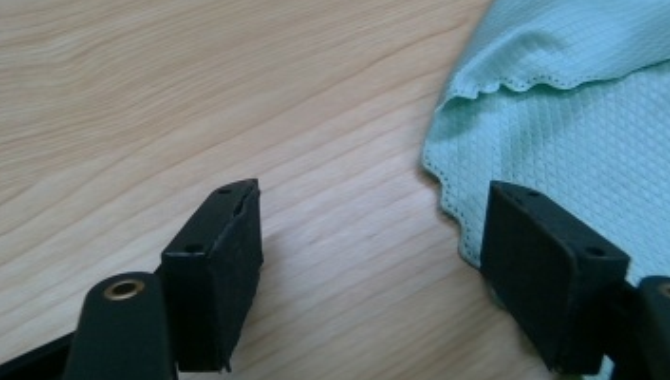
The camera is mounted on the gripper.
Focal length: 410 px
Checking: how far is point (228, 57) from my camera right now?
About 5.7 inches.
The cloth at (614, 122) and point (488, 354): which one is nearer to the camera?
Point (488, 354).
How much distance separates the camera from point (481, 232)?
About 4.0 inches.
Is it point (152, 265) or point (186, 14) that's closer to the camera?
Point (152, 265).
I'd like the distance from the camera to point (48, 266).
About 4.2 inches.
